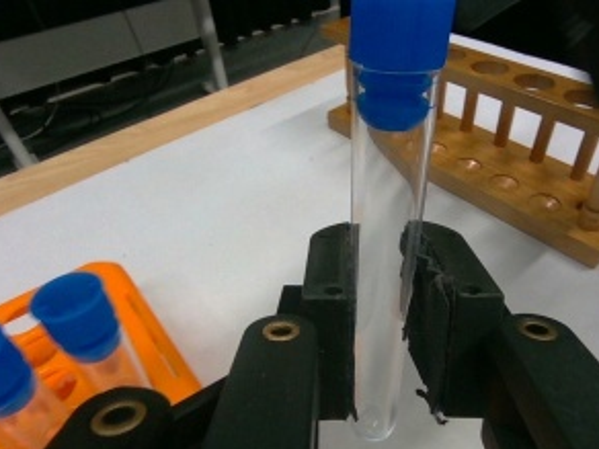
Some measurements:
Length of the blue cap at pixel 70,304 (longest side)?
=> around 22 mm
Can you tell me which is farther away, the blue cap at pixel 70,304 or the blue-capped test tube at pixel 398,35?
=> The blue cap is farther.
